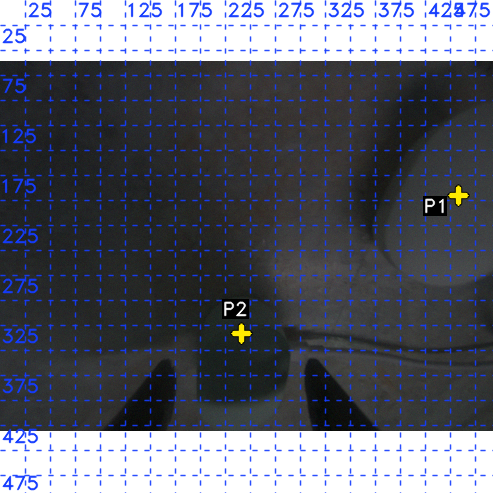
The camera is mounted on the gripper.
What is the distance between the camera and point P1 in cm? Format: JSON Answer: {"answer_cm": 6.7}
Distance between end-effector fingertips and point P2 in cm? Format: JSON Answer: {"answer_cm": 2.2}
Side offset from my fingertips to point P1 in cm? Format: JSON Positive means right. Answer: {"right_cm": 7.1}
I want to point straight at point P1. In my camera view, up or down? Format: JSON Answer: {"answer": "up"}
